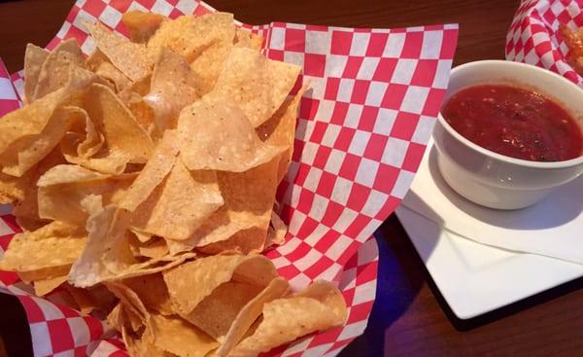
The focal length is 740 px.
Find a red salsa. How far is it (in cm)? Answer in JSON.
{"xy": [514, 123], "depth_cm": 41.9}
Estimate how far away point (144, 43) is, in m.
0.46
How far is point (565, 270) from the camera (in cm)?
40.4
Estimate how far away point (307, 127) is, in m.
0.43
